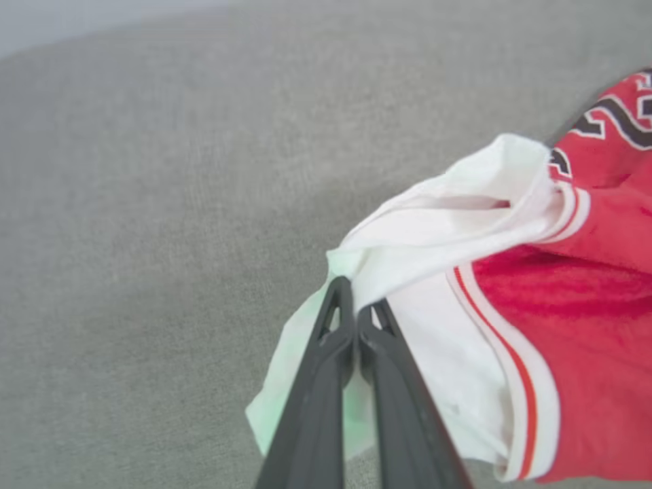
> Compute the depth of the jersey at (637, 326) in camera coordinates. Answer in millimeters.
143
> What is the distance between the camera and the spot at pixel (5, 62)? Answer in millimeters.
291
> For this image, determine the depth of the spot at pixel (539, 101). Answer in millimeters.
248
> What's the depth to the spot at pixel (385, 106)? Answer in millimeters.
251
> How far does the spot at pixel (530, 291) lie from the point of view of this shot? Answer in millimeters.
149
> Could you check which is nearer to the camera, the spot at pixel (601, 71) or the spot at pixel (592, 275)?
spot at pixel (592, 275)
